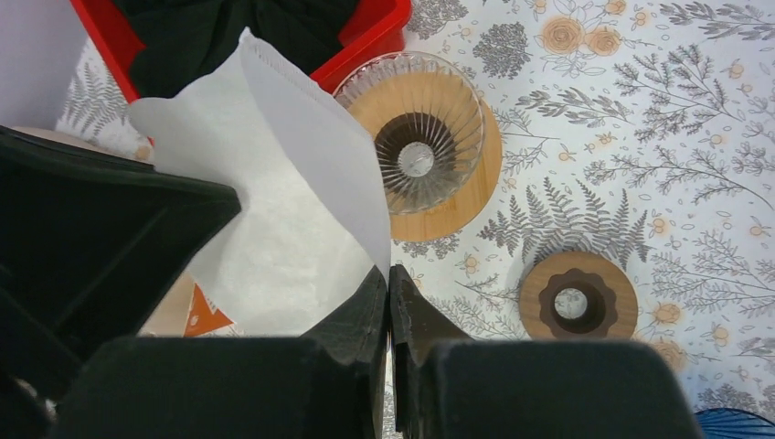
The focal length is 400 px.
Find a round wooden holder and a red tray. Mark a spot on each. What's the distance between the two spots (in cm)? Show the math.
Round wooden holder: at (579, 270), depth ≈ 35.4 cm
Red tray: at (369, 36), depth ≈ 36.2 cm
Offset across the image ≈ 28.6 cm
Depth offset = 36.2 - 35.4 = 0.8 cm
Distance = √(offset across the image² + depth offset²) = √(28.6² + 0.8²) = 28.6 cm
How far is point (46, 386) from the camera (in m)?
0.100
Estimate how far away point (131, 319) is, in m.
0.125
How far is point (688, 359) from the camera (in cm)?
35.3
